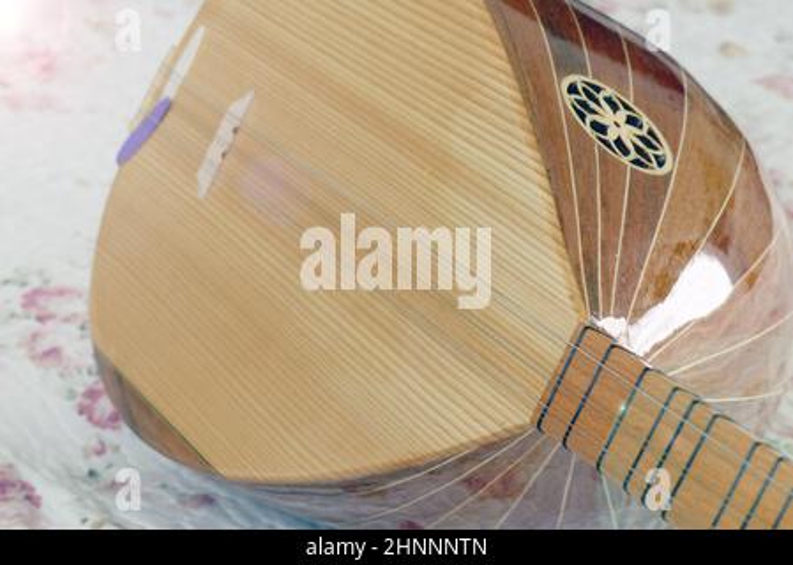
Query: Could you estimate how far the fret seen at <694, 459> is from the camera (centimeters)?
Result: 56.7 centimeters
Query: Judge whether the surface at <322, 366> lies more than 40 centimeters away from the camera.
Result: yes
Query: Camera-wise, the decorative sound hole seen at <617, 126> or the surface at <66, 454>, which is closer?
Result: the decorative sound hole seen at <617, 126>
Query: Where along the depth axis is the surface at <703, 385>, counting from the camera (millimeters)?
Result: 611 millimeters
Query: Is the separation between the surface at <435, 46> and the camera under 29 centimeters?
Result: no
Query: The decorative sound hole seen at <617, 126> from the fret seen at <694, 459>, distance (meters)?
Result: 0.147 meters
